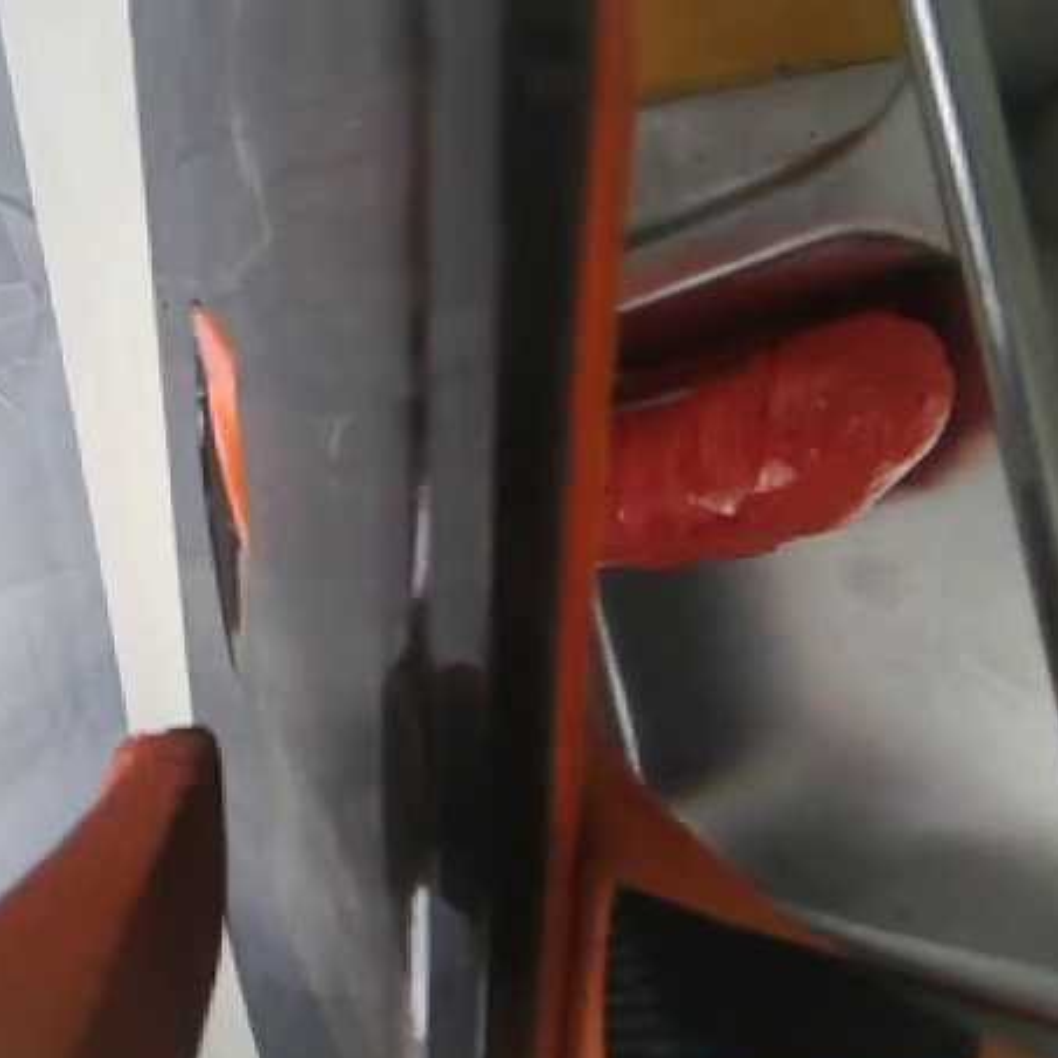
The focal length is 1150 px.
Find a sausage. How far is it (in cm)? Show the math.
Location: (778, 449)
Opposite edges: (741, 361), (801, 535)
Apparent size = √((801 − 741)² + (535 − 361)²) = 184 px
True size ≈ 2.7 cm
Distance from the camera = focal length × true size / apparent size = 1150 × 2.7 / 184 = 16.9 cm
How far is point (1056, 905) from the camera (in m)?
0.172
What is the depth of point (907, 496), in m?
0.179
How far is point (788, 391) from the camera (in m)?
0.163
